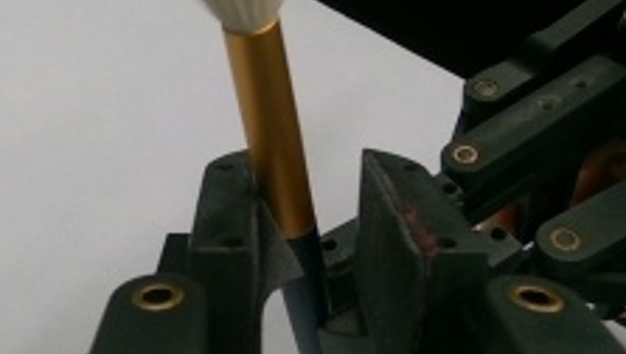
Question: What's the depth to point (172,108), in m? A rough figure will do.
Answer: about 0.32 metres

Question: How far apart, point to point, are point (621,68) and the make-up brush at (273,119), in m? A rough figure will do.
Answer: about 0.10 metres

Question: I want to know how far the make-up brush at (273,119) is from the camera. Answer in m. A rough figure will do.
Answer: about 0.09 metres

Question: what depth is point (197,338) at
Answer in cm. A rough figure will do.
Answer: about 6 centimetres

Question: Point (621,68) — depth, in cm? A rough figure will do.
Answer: about 15 centimetres

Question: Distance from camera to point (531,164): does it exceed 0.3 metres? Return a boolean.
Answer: false

